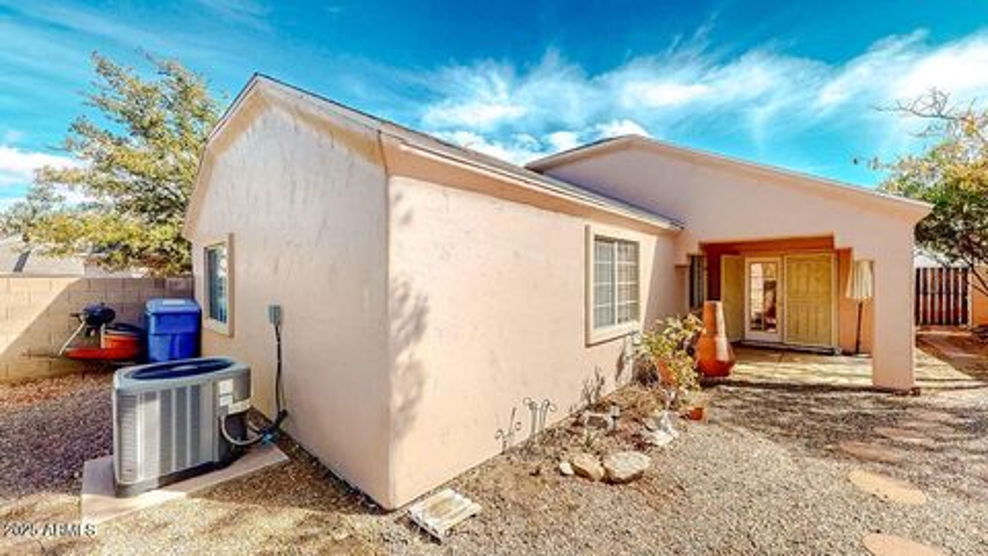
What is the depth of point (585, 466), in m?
4.06
